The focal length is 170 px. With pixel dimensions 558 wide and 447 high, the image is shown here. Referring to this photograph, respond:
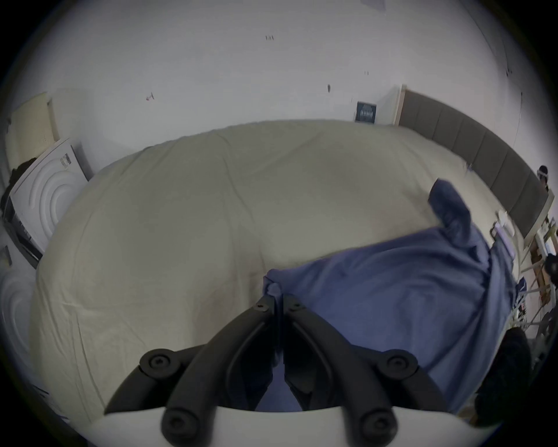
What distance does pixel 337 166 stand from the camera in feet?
1.311

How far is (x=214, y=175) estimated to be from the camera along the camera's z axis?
0.370 m

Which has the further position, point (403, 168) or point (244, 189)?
point (403, 168)

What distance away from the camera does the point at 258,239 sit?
0.240 metres

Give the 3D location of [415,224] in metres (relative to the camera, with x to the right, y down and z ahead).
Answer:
(0.276, 0.001, 0.261)

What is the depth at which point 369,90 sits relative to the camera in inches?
28.11

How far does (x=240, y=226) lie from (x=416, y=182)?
516 millimetres

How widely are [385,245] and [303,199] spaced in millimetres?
167

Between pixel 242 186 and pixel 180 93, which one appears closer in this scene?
pixel 242 186

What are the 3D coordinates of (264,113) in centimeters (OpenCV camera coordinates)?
(-8.2, -60.1, 76.8)

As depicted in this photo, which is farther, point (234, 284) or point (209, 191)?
point (209, 191)

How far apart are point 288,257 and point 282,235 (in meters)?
0.039

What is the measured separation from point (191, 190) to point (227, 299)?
0.856ft

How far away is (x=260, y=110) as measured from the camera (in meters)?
0.751

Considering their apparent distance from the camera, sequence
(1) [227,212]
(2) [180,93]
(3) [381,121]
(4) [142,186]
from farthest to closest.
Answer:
(3) [381,121], (2) [180,93], (4) [142,186], (1) [227,212]

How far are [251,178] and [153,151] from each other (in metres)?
0.662

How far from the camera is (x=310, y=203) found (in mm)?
296

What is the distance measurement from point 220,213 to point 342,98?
999mm

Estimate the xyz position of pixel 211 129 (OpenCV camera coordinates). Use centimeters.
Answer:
(-37.5, -52.2, 76.4)

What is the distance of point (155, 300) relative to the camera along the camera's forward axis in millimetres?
166

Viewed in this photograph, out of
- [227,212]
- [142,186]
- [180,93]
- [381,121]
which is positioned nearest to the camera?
[227,212]

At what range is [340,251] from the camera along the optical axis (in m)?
0.223

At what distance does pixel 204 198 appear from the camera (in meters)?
0.307
